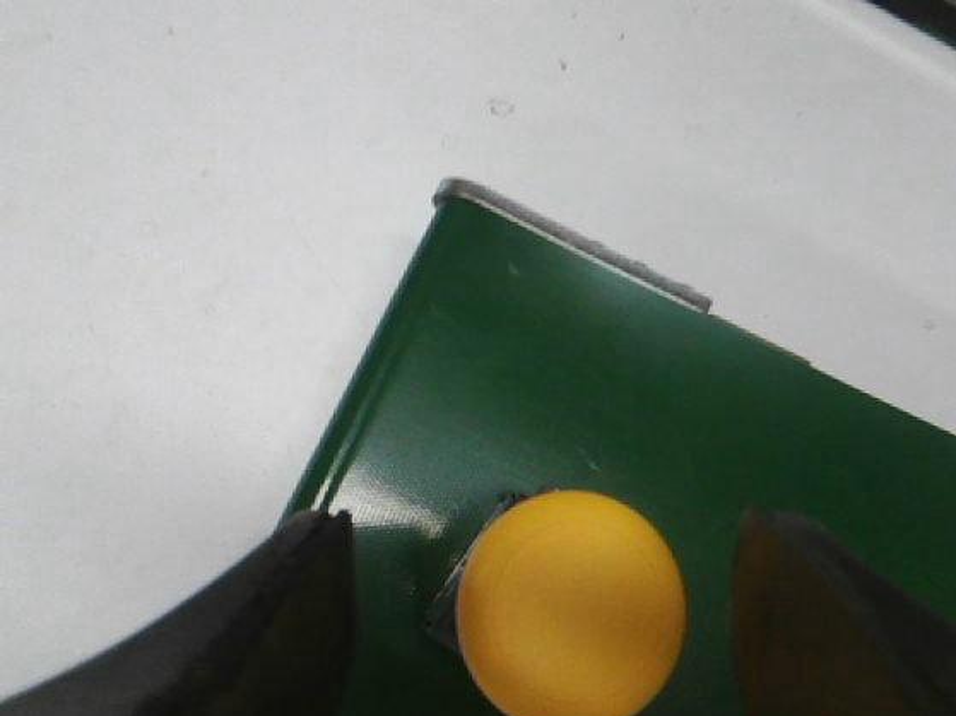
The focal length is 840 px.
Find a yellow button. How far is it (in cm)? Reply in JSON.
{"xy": [573, 609], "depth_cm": 12.9}
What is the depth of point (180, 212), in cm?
28.0
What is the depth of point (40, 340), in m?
0.264
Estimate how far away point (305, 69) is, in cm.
29.9
